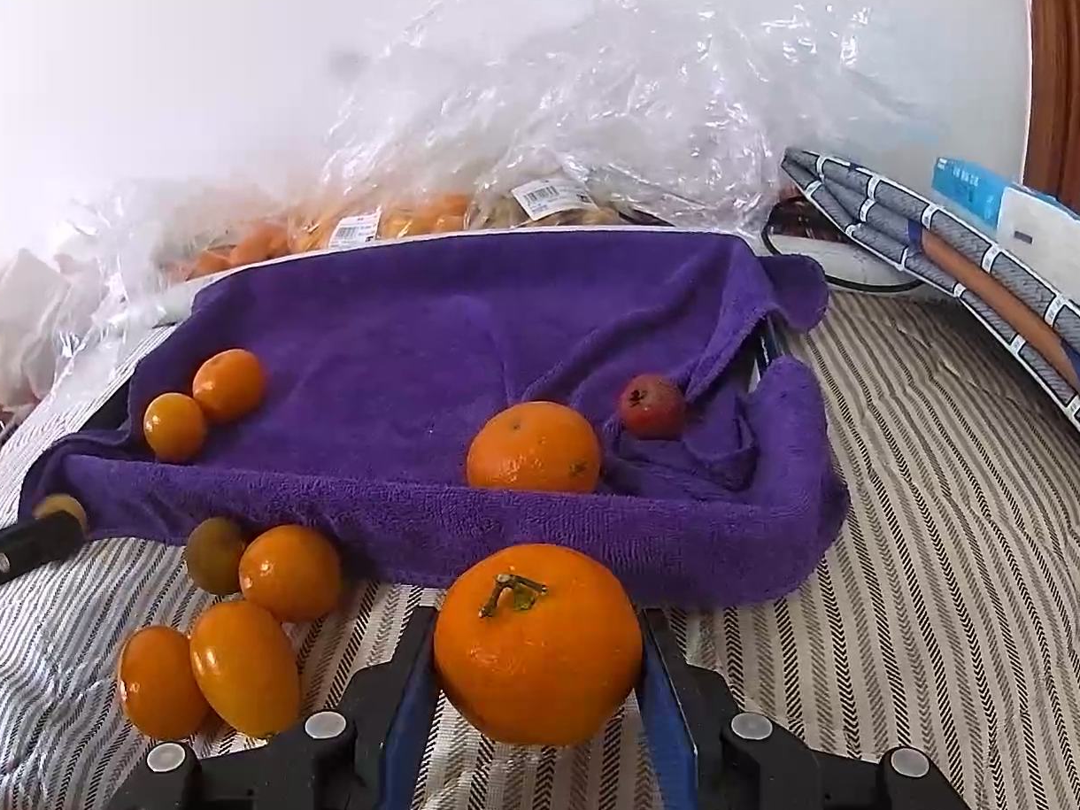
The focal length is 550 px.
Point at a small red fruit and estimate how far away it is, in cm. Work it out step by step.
Pixel: (652, 405)
Edges: (617, 407), (687, 407)
Span in the image = 687 - 617 = 70 px
Physical span ≈ 2.5 cm
Depth = focal length * physical span / span in the image = 550 * 2.5 / 70 = 19.6 cm
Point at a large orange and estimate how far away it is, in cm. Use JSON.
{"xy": [539, 644], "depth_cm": 9.3}
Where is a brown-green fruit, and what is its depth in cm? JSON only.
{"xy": [214, 556], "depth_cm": 16.2}
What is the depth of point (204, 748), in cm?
13.0
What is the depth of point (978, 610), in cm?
12.8
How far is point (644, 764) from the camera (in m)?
0.12
